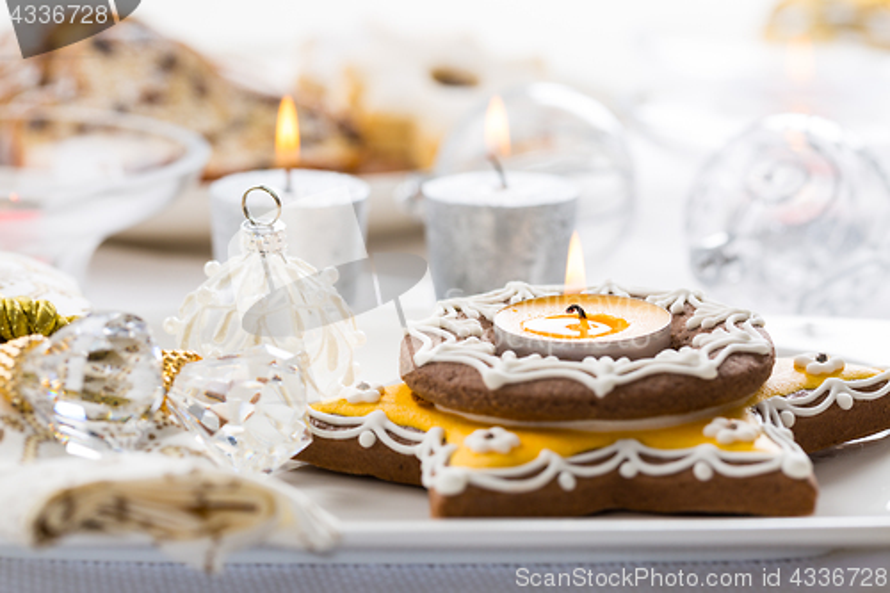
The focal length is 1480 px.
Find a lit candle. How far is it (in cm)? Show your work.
Position in the image: (497, 221)
Endpoints: (445, 296), (531, 173)
Apparent span = sqrt((531 - 445)^2 + (296 - 173)^2) = 150 px
True span ≈ 4.4 cm
Depth = focal length * true span / apparent span = 1480 * 4.4 / 150 = 43.4 cm
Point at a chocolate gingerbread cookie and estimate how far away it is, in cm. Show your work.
Position in the image: (590, 383)
Endpoints: (401, 365), (771, 358)
Apparent span = sqrt((771 - 401)^2 + (365 - 358)^2) = 370 px
True span ≈ 7.7 cm
Depth = focal length * true span / apparent span = 1480 * 7.7 / 370 = 30.8 cm
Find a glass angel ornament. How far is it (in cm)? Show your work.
Position in the image: (271, 307)
Endpoints: (205, 271), (353, 348)
Apparent span = sqrt((353 - 205)^2 + (348 - 271)^2) = 167 px
True span ≈ 4.1 cm
Depth = focal length * true span / apparent span = 1480 * 4.1 / 167 = 36.3 cm
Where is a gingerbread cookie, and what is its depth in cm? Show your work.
Position in the image: (566, 460)
Endpoints: (310, 446), (812, 478)
Apparent span = sqrt((812 - 310)^2 + (478 - 446)^2) = 503 px
True span ≈ 10.1 cm
Depth = focal length * true span / apparent span = 1480 * 10.1 / 503 = 29.7 cm
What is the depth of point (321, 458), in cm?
32.8
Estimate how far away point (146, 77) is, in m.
0.586
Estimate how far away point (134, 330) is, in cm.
30.4
